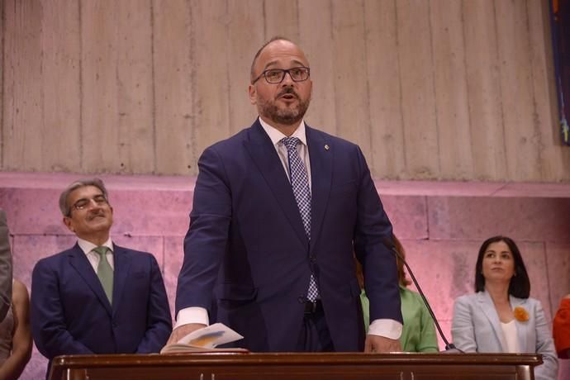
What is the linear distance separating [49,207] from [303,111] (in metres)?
5.43

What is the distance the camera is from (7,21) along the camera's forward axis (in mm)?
9422

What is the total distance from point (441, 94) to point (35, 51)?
7.73 ft

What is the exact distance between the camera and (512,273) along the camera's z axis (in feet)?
31.7

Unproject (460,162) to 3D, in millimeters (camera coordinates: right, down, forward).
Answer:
(976, -154, 10258)

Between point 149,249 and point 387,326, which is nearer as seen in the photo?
point 387,326

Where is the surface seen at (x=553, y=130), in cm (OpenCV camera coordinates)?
(153, -34, 1050)

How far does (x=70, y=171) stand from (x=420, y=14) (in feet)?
7.87

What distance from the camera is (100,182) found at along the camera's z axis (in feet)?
28.3

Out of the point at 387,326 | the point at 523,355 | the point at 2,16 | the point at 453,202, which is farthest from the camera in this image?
the point at 453,202

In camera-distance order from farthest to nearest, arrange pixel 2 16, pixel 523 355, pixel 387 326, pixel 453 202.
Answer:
pixel 453 202 > pixel 2 16 > pixel 387 326 > pixel 523 355

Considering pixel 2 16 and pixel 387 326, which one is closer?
pixel 387 326

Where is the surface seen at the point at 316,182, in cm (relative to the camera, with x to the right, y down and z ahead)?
(9, -2, 540)

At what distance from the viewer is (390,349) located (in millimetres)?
5047

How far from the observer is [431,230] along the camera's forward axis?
11.9 m

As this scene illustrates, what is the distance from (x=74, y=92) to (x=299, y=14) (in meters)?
1.45

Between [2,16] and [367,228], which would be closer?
[367,228]

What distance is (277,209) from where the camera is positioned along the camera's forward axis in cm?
526

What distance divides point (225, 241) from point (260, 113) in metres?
0.69

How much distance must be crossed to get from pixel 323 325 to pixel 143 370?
1.44m

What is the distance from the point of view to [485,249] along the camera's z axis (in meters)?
9.79

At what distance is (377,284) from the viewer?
5.26 meters

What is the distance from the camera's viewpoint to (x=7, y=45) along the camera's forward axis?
9359 millimetres
